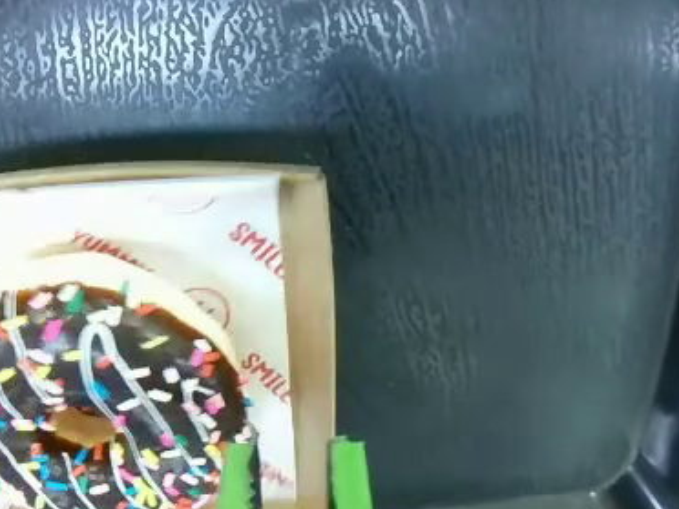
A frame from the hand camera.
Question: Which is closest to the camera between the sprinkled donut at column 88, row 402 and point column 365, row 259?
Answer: the sprinkled donut at column 88, row 402

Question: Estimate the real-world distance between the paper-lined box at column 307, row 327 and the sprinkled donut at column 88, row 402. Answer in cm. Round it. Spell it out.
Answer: six centimetres

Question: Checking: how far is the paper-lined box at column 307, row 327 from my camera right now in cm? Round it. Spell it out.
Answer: seventeen centimetres

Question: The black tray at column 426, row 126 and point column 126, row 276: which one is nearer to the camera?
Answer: point column 126, row 276

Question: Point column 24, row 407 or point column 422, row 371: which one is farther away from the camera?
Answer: point column 422, row 371

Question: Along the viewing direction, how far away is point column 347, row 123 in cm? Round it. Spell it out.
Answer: eighteen centimetres

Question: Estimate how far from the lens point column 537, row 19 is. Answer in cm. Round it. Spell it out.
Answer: eighteen centimetres

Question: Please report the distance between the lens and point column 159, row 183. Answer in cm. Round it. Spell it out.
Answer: fifteen centimetres

